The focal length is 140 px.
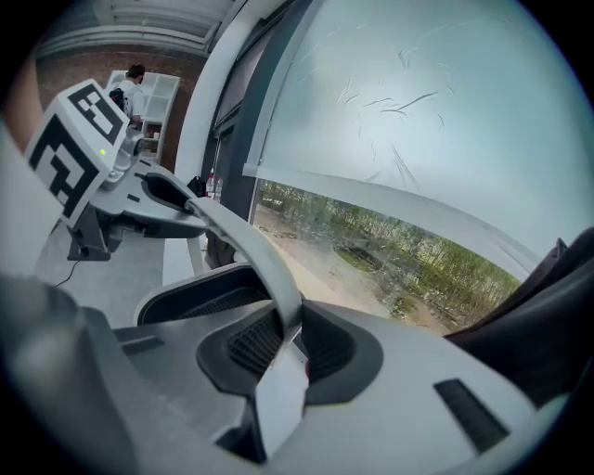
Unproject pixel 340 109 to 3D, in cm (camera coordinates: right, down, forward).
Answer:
(10.3, -29.2, 25.9)

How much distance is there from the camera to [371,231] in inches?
10.68

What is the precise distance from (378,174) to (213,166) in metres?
1.340

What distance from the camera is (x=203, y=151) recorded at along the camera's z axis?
102.0cm

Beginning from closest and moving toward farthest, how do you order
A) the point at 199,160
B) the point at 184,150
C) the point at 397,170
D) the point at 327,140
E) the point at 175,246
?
the point at 397,170 → the point at 327,140 → the point at 175,246 → the point at 184,150 → the point at 199,160

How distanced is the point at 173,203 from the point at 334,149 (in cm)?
32.0

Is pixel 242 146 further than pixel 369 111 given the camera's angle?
Yes

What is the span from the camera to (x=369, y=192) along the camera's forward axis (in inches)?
9.36

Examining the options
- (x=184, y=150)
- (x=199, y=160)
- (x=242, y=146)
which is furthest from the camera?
(x=199, y=160)

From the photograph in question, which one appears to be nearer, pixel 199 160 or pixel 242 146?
pixel 242 146

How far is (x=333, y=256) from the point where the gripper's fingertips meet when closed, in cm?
27.1

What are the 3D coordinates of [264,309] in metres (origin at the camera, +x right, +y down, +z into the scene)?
(-0.021, 0.051, 0.086)

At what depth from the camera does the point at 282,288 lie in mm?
98

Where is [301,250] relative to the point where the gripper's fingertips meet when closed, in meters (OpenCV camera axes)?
(0.022, 0.002, 0.335)

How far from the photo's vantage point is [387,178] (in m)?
0.211

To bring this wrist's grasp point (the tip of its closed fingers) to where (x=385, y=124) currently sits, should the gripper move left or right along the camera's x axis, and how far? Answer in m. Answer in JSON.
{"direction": "right", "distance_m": 0.174}

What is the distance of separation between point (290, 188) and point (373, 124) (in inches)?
11.25

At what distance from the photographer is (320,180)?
0.317 m

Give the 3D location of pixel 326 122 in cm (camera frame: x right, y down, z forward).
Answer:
(7.4, -27.5, 29.1)

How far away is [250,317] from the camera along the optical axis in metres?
0.072

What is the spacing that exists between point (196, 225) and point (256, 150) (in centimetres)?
48.3

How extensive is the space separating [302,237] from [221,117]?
122.3cm

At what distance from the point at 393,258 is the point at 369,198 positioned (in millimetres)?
126

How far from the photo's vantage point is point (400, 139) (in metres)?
0.184

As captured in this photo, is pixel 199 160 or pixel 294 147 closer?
pixel 294 147

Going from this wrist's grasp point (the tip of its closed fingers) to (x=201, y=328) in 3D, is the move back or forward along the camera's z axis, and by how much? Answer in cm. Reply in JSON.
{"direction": "back", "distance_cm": 5.2}

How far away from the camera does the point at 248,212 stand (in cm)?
59.1
